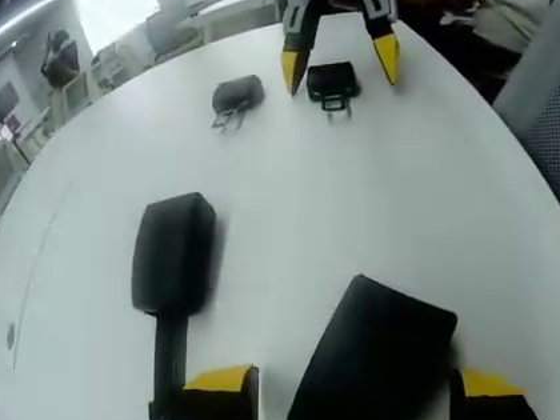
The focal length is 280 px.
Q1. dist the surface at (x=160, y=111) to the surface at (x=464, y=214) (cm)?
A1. 41.8 cm

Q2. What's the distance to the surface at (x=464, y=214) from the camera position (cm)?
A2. About 14.8 cm.

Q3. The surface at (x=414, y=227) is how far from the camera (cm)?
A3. Roughly 15.4 cm from the viewpoint.

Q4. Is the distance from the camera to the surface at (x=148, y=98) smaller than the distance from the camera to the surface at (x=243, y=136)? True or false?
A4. False

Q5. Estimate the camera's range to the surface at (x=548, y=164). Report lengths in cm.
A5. Approximately 16.8 cm.

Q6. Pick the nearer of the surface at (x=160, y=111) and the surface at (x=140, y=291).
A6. The surface at (x=140, y=291).

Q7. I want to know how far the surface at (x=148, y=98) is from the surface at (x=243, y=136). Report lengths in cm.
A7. They're about 33.6 cm apart.

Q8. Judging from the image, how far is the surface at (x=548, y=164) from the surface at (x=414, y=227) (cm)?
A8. ~17.0 cm

